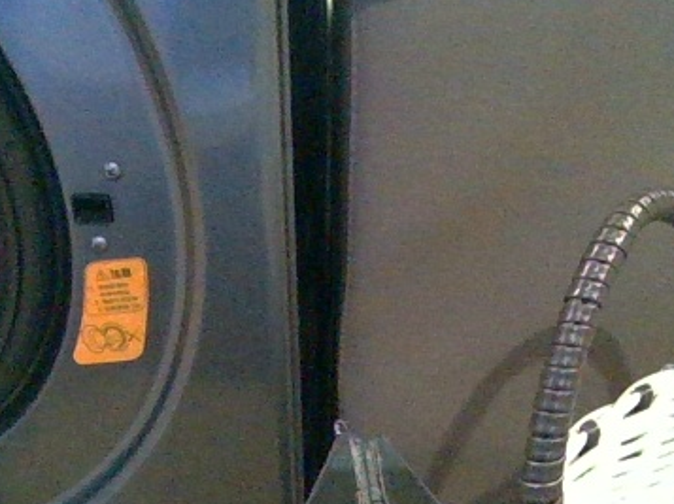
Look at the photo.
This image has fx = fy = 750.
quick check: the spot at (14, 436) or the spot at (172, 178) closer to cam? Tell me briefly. The spot at (172, 178) is the nearer one.
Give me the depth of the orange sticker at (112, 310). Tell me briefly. Estimated at 364 mm.
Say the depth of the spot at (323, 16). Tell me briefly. That's 329 mm.
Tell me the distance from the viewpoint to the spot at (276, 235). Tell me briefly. The depth is 342 mm.
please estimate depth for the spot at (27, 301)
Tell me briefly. Close to 369 mm.
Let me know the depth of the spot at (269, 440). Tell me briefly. Looks like 398 mm.
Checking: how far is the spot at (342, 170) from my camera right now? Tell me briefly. Roughly 356 mm.
